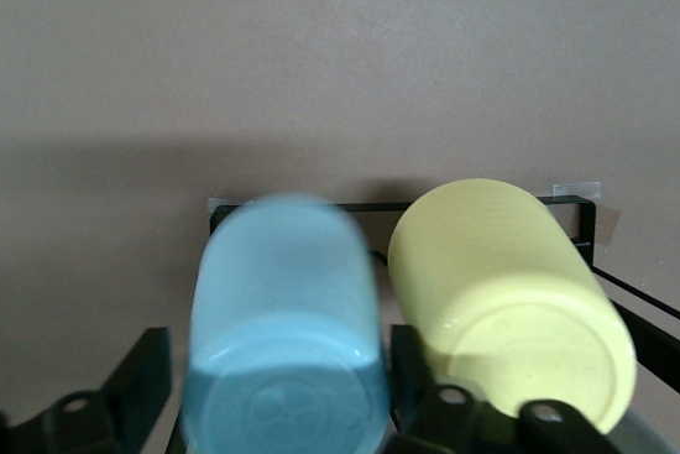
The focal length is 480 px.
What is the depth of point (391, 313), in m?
0.294
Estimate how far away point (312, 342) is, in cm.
12.7
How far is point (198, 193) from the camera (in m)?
0.278
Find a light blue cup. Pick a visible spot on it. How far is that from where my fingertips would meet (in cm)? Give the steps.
Where the fingertips would meet: at (281, 343), depth ≈ 16.4 cm
Light blue cup: at (283, 330), depth ≈ 12.7 cm
Ahead = object depth − fingertip depth = 12.7 − 16.4 = -3.7 cm
Right of the fingertips ≈ 0.3 cm
Down from the fingertips ≈ -1.7 cm
Total distance = √(ahead² + right² + down²) = √((-3.7)² + 0.3² + (-1.7)²) = 4.1 cm
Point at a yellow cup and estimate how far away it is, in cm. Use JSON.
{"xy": [506, 293], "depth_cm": 13.4}
